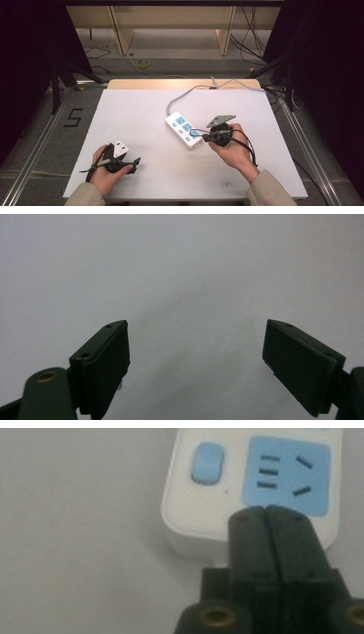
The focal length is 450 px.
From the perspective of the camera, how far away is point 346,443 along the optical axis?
8.59 inches

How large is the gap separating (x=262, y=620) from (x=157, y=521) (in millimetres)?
132

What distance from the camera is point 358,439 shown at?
219 millimetres

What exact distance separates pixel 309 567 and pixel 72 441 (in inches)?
6.80

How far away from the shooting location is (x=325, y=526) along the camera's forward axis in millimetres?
172

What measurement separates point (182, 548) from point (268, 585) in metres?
0.110

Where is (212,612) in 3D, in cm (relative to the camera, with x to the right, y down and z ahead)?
(0.5, 1.3, 7.4)

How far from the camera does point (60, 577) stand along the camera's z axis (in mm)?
200

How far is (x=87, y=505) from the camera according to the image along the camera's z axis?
213mm

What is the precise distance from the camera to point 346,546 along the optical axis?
19.8 cm

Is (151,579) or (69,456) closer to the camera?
(151,579)

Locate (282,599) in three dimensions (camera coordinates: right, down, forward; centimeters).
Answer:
(1.8, 1.2, 7.9)

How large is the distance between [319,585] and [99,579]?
0.445 ft

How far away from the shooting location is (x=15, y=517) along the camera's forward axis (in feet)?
0.698

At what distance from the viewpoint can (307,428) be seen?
0.188 metres

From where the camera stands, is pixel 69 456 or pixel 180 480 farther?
pixel 69 456

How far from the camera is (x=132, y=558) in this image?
0.202m

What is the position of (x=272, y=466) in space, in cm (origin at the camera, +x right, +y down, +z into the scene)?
(3.8, -2.7, 18.3)

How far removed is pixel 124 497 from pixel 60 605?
0.185 feet

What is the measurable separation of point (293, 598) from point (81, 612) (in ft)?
0.435
